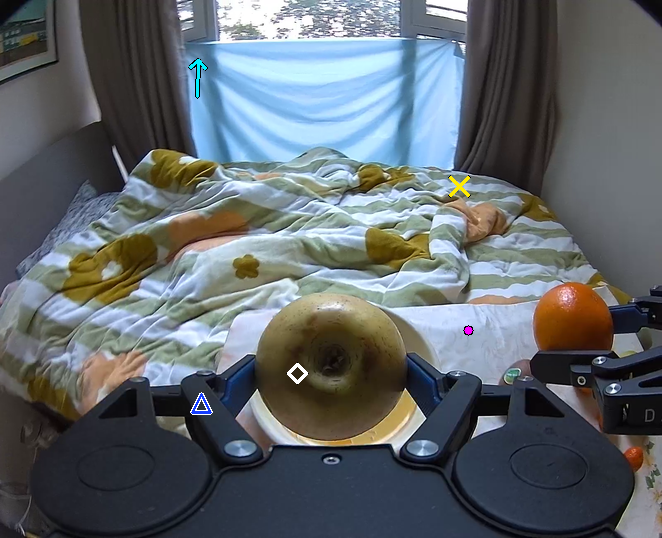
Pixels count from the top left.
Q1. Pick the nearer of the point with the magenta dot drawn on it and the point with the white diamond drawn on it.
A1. The point with the white diamond drawn on it.

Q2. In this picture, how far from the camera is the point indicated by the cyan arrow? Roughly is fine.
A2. 1040 mm.

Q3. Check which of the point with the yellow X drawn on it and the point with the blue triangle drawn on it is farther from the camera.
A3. The point with the yellow X drawn on it.

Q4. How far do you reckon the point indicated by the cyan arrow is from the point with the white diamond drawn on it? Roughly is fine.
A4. 1555 mm.

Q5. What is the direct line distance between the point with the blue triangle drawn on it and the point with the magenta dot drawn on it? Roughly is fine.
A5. 361 mm.

